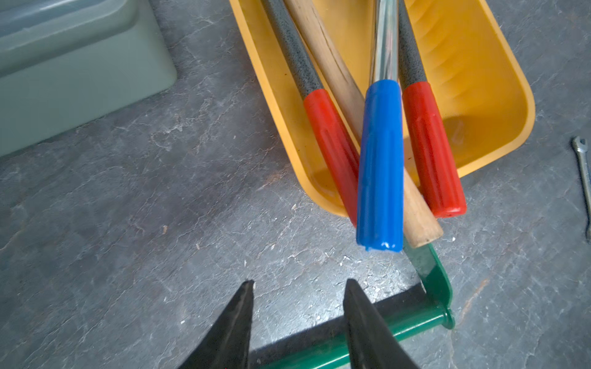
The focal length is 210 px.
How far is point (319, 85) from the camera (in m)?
0.180
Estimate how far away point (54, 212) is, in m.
0.216
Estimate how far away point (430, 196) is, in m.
0.157
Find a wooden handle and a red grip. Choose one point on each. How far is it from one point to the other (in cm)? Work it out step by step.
Wooden handle: at (423, 231), depth ~ 14.6 cm
Red grip: at (434, 158), depth ~ 16.2 cm
Gap across the image ~ 5.3 cm
Depth gap = 16.2 - 14.6 = 1.6 cm
Total distance = sqrt(gap across the image**2 + depth gap**2) = sqrt(5.3**2 + 1.6**2) = 5.5 cm
